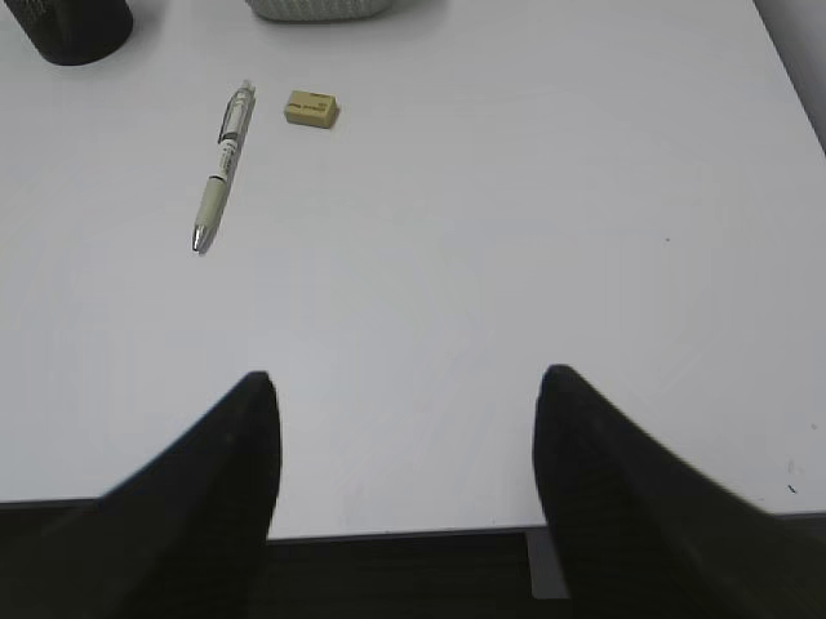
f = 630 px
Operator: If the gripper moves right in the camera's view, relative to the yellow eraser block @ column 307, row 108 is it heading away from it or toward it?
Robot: Away from it
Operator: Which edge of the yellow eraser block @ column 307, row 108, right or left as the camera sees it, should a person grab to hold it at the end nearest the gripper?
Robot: Right
